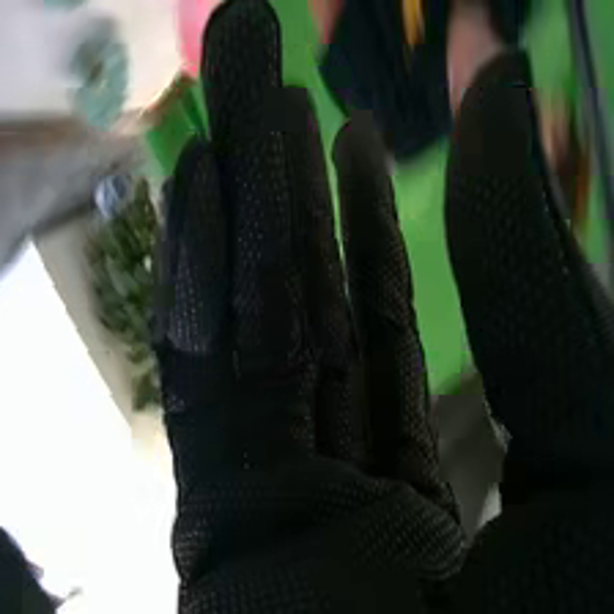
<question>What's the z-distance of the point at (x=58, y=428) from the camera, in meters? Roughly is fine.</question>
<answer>The point at (x=58, y=428) sits about 2.36 meters away.</answer>
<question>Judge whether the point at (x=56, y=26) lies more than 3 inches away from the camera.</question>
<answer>Yes.</answer>
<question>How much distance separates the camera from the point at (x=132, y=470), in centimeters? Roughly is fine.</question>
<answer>249 centimeters or so.</answer>
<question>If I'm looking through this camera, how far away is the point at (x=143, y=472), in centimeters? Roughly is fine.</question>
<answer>I'd estimate 249 centimeters.</answer>
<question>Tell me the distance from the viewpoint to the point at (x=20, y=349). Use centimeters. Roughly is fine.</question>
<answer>227 centimeters, roughly.</answer>
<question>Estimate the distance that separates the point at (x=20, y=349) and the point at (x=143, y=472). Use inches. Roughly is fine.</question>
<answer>I'd say 40 inches.</answer>
